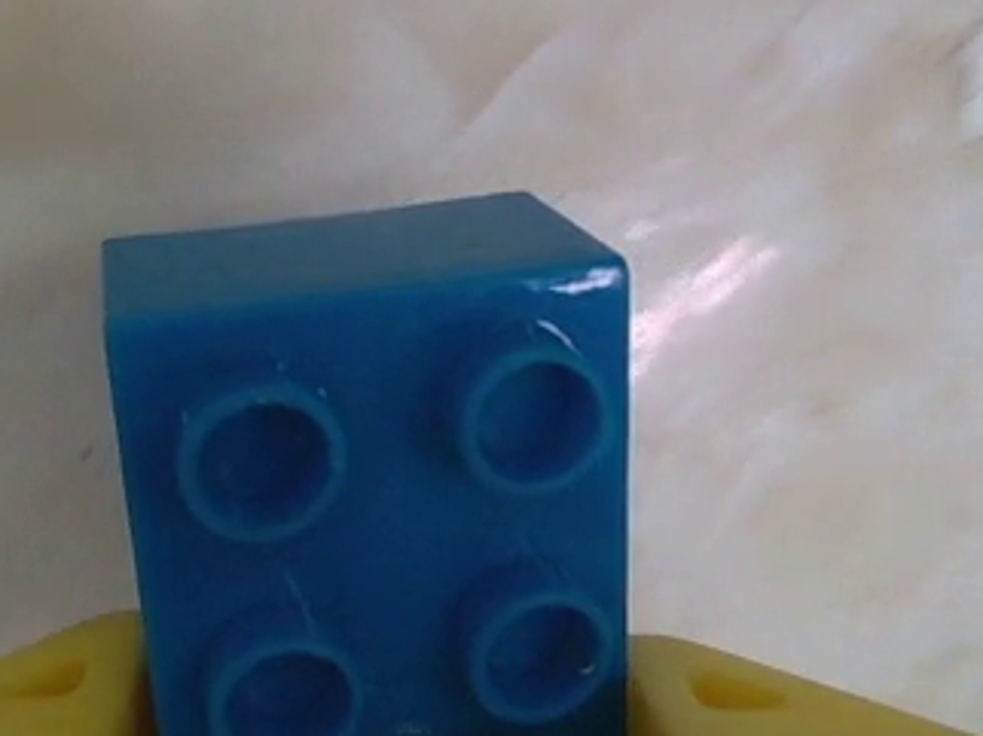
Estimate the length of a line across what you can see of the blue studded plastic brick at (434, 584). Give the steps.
Real size ≈ 3.2 cm
Opposite edges: (141, 584), (624, 584)
Size in pixels = 624 - 141 = 483 px
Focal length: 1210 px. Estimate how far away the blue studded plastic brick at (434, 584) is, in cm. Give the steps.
Depth = focal length × real size / size in pixels = 1210 × 3.2 / 483 = 8.0 cm
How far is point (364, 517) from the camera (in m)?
0.077
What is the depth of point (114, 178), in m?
0.113
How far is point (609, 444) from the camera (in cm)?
7.7
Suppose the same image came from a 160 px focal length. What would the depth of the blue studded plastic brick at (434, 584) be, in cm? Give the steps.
Depth = focal length × real size / size in pixels = 160 × 3.2 / 483 = 1.1 cm
